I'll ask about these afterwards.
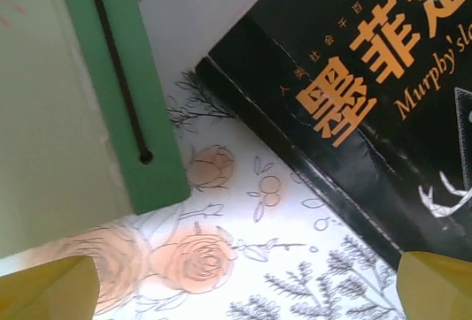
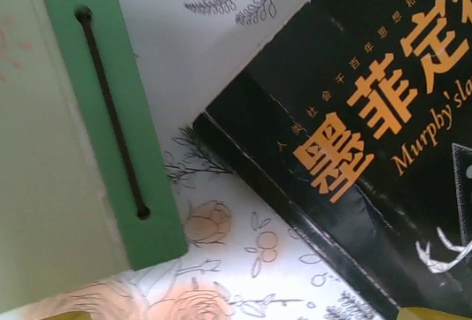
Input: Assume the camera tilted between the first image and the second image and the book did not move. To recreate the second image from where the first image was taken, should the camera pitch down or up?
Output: up
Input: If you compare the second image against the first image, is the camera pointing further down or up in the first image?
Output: down
